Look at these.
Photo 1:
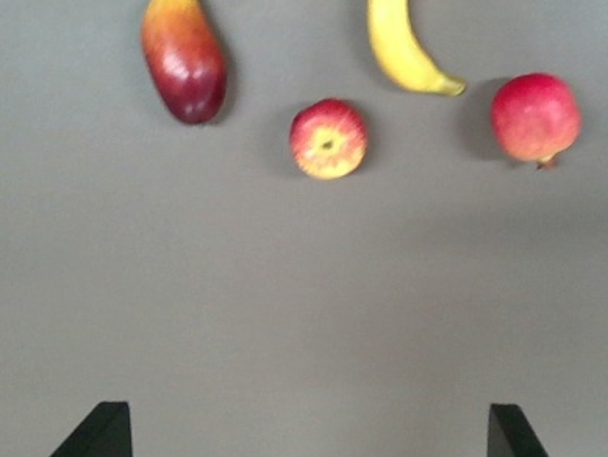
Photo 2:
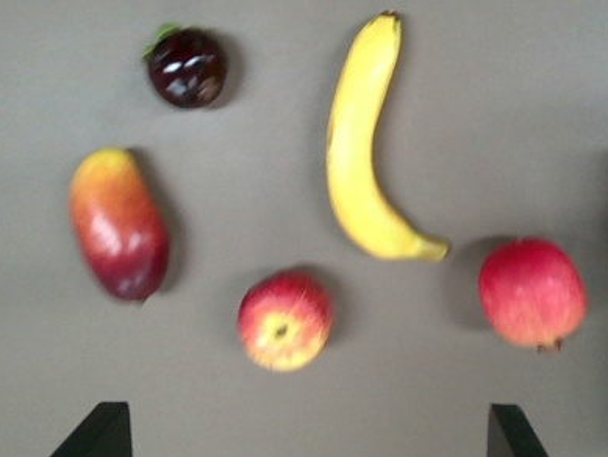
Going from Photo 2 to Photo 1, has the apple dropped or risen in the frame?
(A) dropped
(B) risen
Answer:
B
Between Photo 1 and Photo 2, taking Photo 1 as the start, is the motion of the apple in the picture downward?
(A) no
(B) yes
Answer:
B
